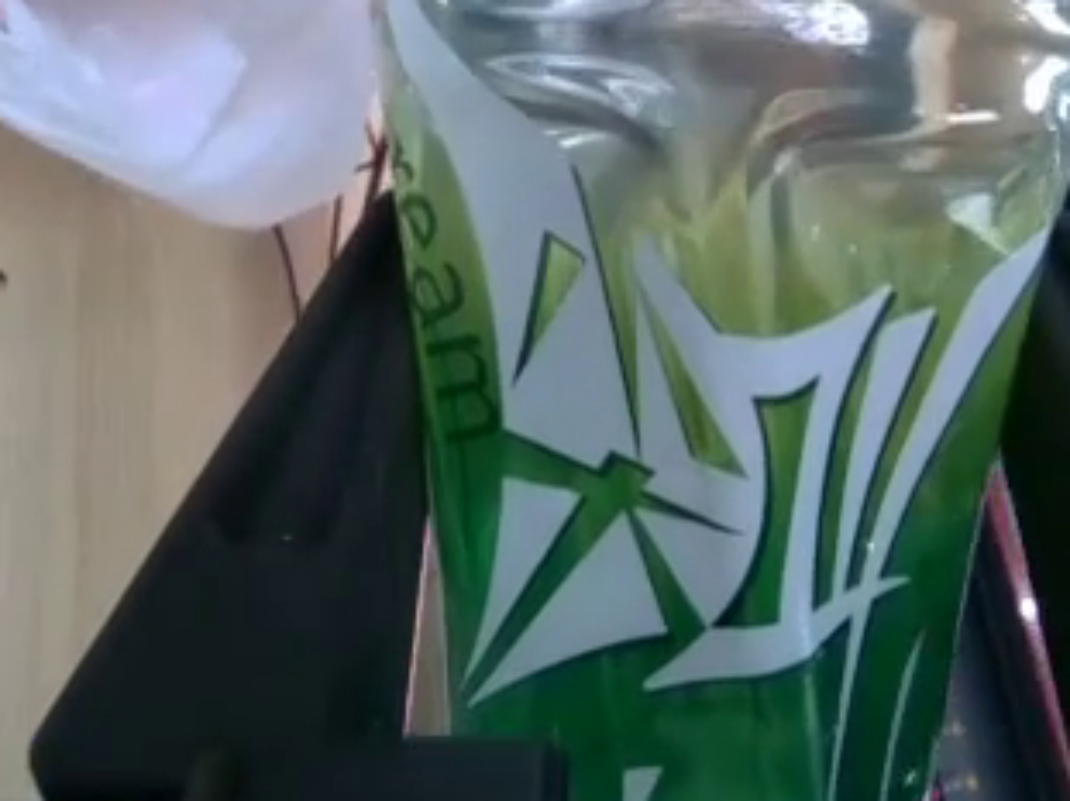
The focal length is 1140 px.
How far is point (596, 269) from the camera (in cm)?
8.7
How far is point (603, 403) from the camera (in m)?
0.090
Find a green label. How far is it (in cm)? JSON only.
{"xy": [717, 414], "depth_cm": 8.9}
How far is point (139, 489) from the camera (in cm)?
30.7
